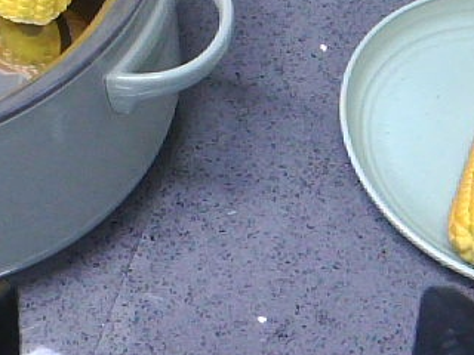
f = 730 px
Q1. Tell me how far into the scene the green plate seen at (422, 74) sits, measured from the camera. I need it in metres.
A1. 0.435

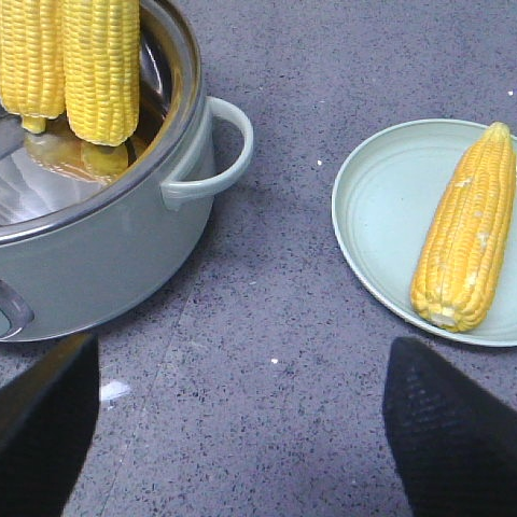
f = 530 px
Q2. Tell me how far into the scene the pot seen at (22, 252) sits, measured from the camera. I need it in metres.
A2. 0.261

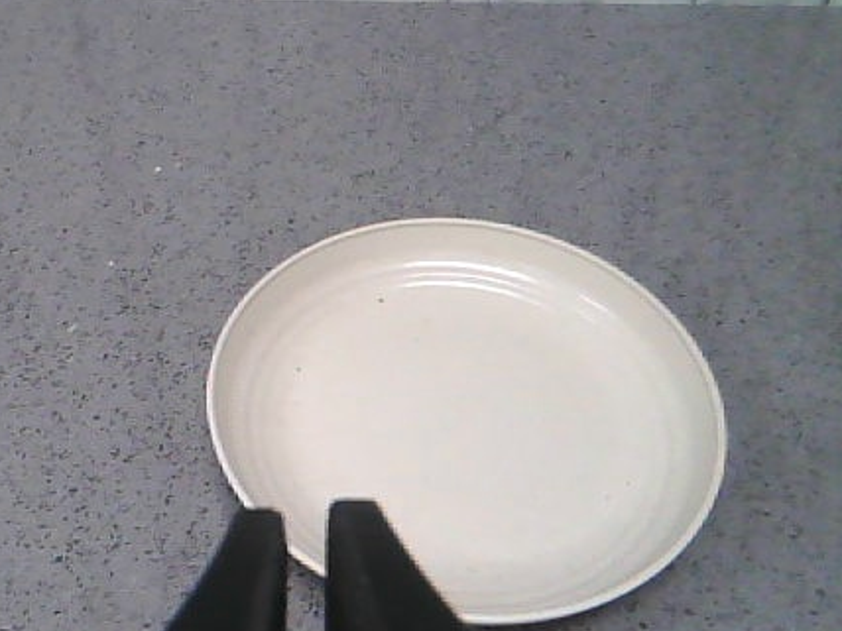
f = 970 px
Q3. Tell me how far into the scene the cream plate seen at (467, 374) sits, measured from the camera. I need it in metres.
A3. 0.408

